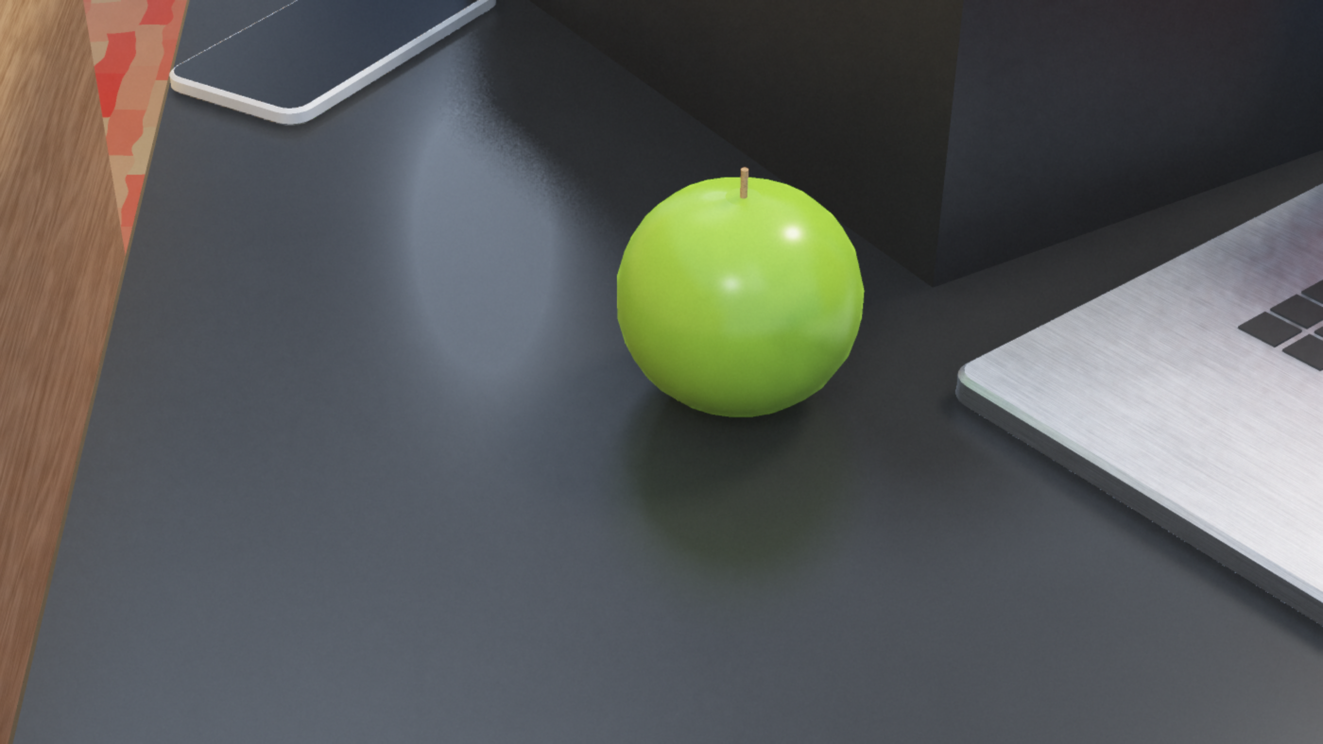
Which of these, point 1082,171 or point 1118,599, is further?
point 1082,171

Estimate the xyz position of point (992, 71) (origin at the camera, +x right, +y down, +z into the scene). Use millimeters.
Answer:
(119, -108, 706)

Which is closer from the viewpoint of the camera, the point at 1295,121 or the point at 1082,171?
the point at 1082,171

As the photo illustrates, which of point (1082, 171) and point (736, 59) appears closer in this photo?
point (1082, 171)

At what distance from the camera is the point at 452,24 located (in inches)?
36.42

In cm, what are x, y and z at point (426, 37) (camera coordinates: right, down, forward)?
(-10.9, -15.6, 91.0)

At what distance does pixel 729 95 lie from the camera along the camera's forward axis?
2.724ft

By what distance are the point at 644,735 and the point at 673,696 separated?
0.058ft

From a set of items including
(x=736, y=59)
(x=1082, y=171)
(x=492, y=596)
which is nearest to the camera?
(x=492, y=596)

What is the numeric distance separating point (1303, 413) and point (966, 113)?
0.520 ft

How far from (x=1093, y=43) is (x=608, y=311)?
20.6cm

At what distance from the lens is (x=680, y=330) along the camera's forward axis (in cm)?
63.3

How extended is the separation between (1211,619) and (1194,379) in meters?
0.11

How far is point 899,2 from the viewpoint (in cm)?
71.1

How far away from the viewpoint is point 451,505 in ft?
2.08

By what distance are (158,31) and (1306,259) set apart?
6.555 feet

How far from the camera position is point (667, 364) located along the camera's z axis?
0.64 m

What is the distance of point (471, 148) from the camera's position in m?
0.83

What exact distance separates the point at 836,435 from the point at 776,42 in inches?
7.73

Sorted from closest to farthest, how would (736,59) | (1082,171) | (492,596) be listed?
(492,596), (1082,171), (736,59)

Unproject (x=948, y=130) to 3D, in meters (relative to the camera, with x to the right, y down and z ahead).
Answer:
(0.104, -0.087, 0.709)

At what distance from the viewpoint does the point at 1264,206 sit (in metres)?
0.80

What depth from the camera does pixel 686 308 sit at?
24.80 inches
